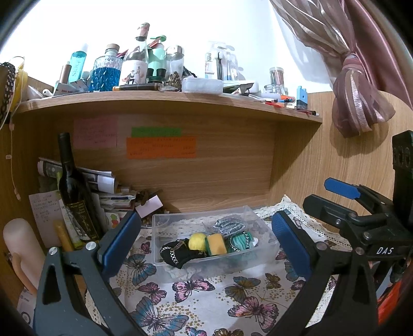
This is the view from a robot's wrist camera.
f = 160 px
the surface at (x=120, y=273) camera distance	237 mm
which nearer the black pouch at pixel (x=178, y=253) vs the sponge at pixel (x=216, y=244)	The black pouch
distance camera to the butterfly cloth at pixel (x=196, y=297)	216 mm
